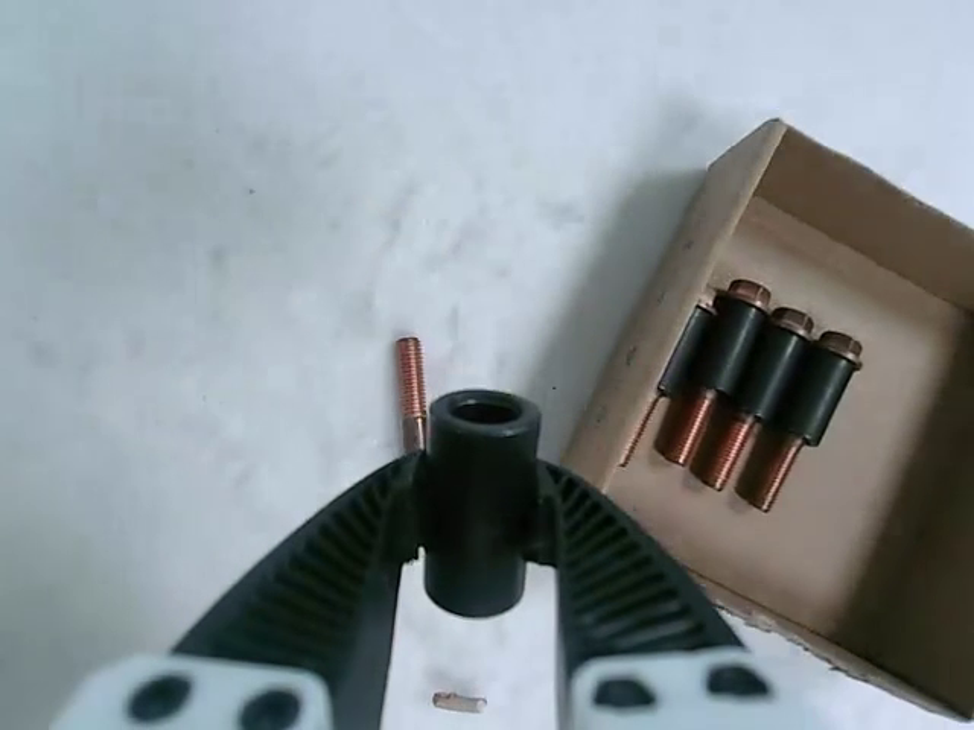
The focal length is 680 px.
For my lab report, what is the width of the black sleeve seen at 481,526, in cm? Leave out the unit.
2.1
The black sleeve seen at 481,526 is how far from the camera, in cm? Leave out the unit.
12.1
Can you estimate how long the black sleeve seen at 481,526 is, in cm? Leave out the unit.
4.2
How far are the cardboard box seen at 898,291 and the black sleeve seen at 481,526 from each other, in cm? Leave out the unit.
23.7
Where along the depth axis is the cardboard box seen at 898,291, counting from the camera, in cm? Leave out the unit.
28.1
